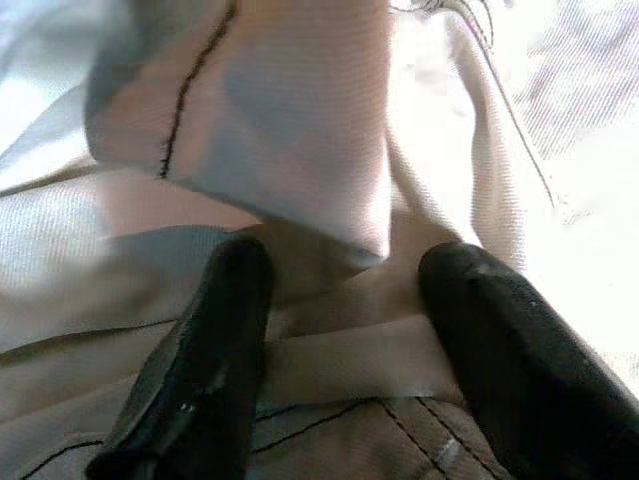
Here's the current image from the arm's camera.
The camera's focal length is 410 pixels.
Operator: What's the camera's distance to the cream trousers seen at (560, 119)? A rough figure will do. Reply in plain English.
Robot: I'd say 103mm.
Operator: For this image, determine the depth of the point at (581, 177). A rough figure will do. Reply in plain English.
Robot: Close to 100mm.
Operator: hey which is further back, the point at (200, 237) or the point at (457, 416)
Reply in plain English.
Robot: It's the point at (200, 237).
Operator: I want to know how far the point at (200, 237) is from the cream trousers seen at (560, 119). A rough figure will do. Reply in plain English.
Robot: Estimated: 95mm.
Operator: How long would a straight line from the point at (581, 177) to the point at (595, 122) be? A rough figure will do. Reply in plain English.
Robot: approx 16mm
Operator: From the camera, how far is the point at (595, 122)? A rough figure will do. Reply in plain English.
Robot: 103mm, roughly.
